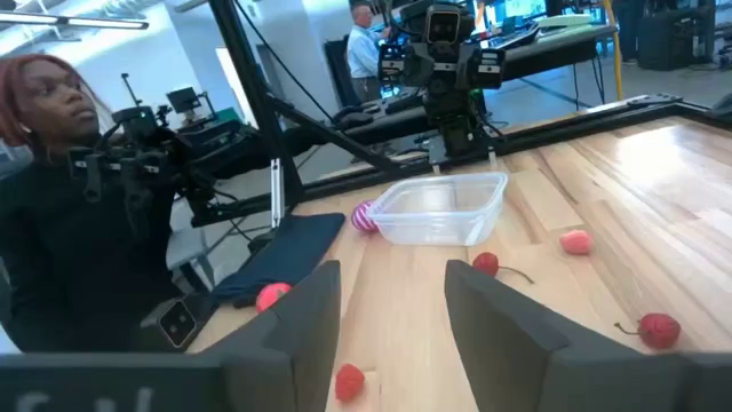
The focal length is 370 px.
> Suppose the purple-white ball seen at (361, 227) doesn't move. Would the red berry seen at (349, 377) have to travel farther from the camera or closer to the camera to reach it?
farther
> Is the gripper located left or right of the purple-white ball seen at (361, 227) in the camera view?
right
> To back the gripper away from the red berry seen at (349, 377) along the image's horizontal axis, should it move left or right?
right
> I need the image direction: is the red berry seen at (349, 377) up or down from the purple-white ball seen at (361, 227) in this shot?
down
